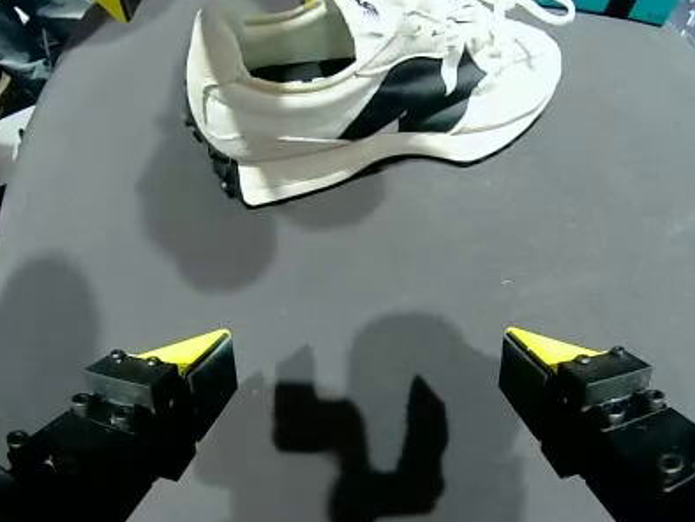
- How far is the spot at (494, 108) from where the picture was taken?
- Estimated at 22.6 centimetres.
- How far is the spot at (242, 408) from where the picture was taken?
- Estimated at 19.9 centimetres.
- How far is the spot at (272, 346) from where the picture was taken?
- Estimated at 21.2 centimetres.
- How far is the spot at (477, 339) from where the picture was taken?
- Estimated at 21.2 centimetres.
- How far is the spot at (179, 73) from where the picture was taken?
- Estimated at 29.2 centimetres.
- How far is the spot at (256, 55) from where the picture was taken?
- Estimated at 20.9 centimetres.
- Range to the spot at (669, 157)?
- 26.1 centimetres.
